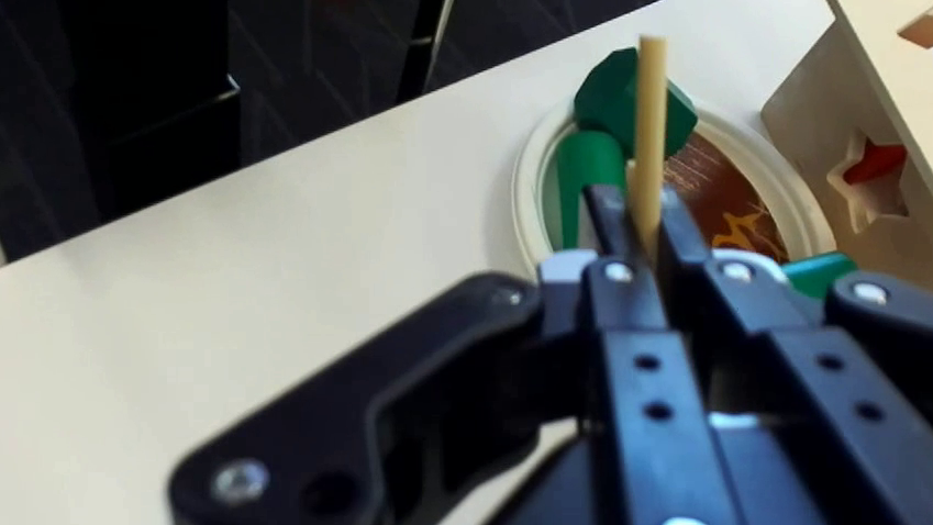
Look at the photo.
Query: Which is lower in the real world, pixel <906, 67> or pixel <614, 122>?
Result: pixel <614, 122>
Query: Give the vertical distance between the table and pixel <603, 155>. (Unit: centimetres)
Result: 2.3 centimeters
